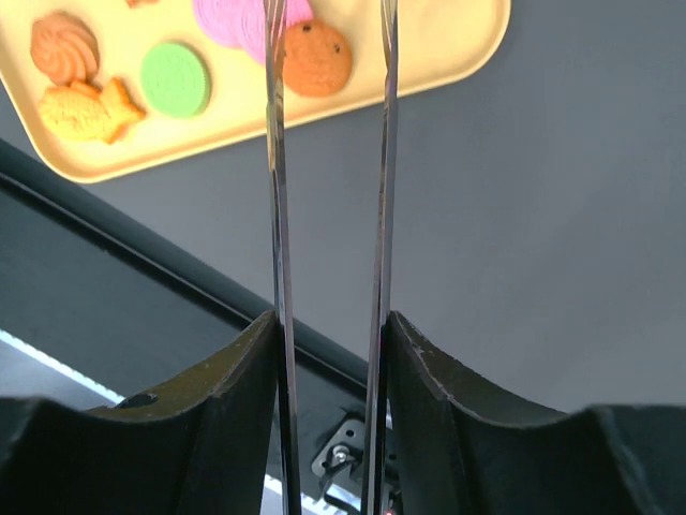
Which side of the gripper, from the camera's view, would a correct description put the pink cookie at column 255, row 29 on, left or right?
left
Would the tray at column 448, row 37 mostly fit inside a crop of the image's right half?
yes
